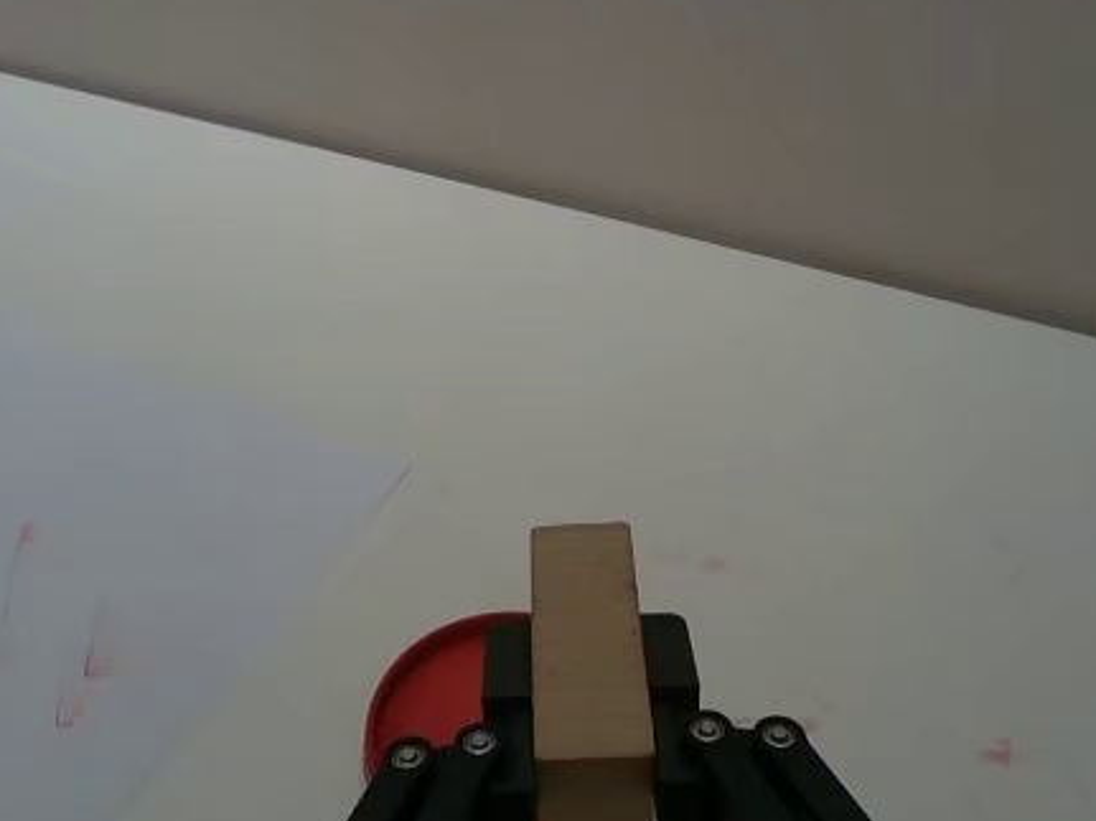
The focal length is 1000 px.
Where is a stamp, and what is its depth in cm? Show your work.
Position in the image: (588, 662)
Opposite edges: (531, 687), (645, 682)
Size in the image = √((645 − 531)² + (687 − 682)²) = 114 px
Real size ≈ 1.7 cm
Distance = focal length × real size / size in the image = 1000 × 1.7 / 114 = 14.9 cm
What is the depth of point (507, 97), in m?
0.442
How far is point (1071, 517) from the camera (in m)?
0.305
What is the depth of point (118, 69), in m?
0.503
